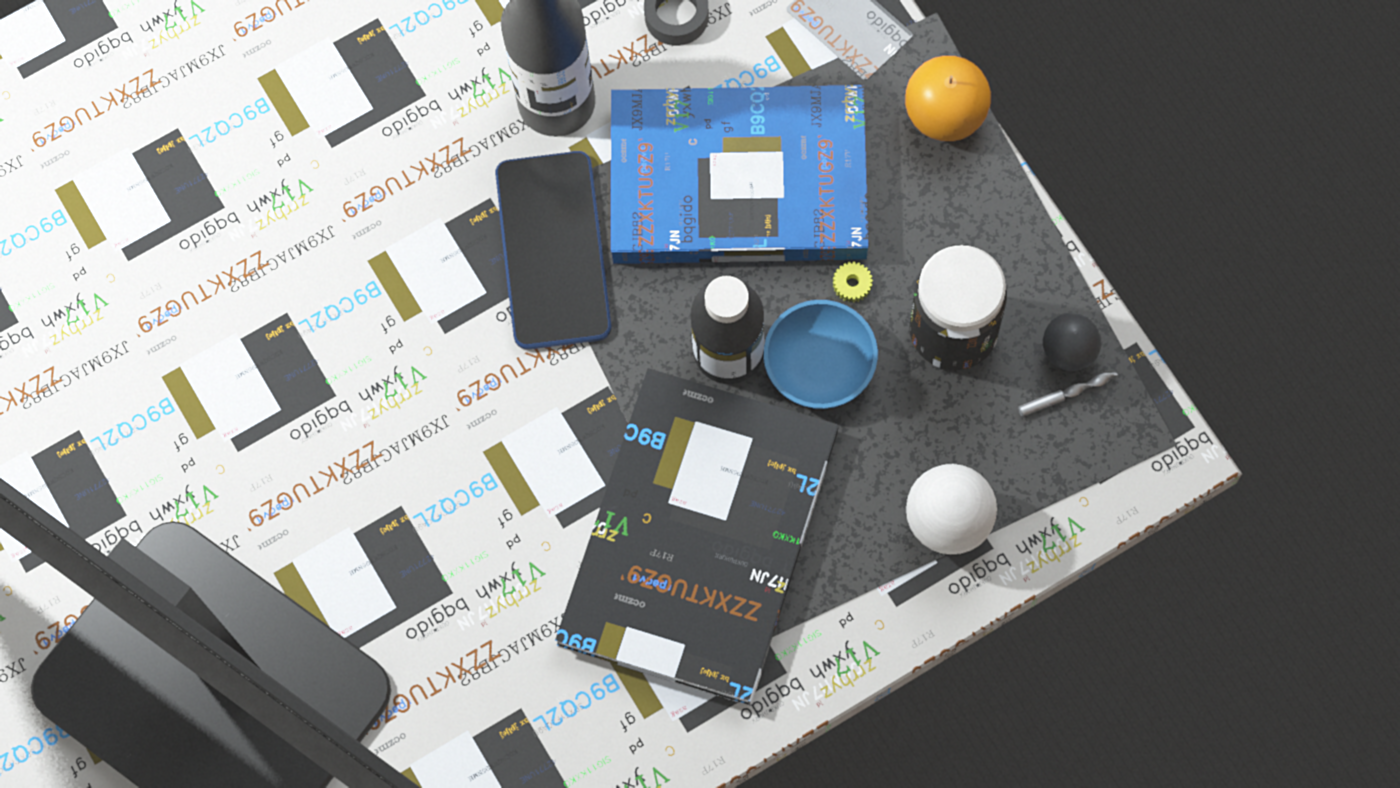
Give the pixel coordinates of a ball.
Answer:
(951,509)

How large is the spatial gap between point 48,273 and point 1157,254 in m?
1.303

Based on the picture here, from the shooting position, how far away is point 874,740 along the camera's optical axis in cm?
277.6

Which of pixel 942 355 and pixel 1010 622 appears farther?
pixel 1010 622

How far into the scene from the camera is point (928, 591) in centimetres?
197.6

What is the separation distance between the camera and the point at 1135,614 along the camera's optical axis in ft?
9.216

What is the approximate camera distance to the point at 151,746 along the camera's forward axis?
1.945 metres

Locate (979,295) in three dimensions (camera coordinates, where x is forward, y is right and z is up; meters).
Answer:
(1.936, 0.197, 0.069)

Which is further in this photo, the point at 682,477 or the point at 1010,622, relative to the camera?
the point at 1010,622

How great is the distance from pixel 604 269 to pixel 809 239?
0.156 metres

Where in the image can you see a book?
(697, 536)

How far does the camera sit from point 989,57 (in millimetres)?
2999

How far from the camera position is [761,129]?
205.7 cm

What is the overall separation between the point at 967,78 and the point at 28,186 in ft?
2.342

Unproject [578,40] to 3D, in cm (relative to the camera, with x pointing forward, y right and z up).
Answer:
(196.1, -8.7, 25.2)

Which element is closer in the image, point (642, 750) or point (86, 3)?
point (642, 750)

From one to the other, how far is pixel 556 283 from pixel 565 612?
0.830 feet

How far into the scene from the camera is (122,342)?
204.7 centimetres

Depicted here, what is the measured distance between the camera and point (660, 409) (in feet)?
6.568
